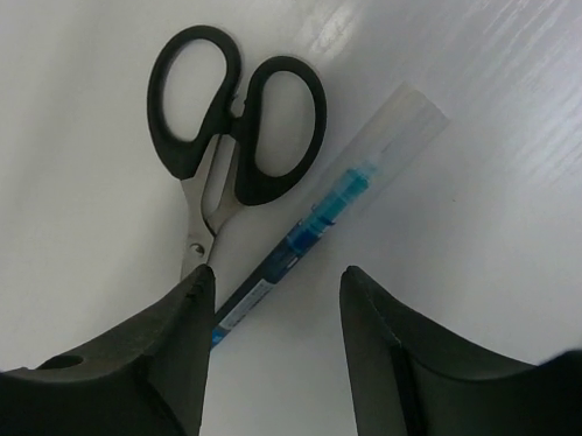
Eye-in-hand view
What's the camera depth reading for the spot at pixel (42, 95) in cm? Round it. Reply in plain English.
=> The range from the camera to the spot at pixel (42, 95) is 16 cm.
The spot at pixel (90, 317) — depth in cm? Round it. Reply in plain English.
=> The spot at pixel (90, 317) lies at roughly 20 cm from the camera.
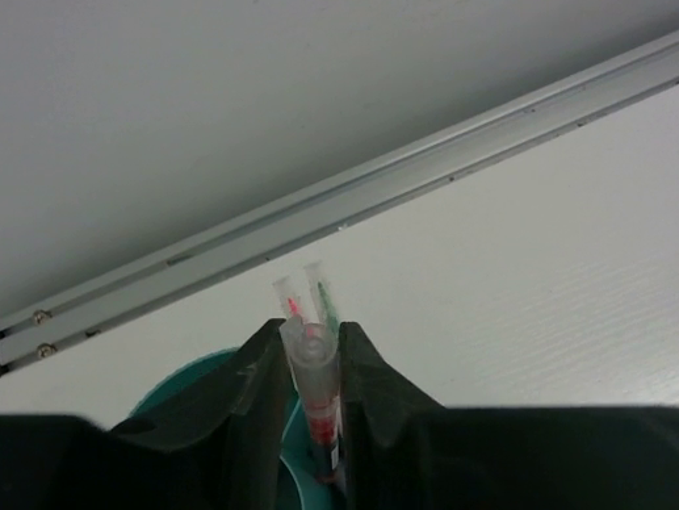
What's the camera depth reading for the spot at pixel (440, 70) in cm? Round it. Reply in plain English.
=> The range from the camera to the spot at pixel (440, 70) is 38 cm.
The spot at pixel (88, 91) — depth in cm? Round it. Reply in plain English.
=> The spot at pixel (88, 91) lies at roughly 29 cm from the camera.
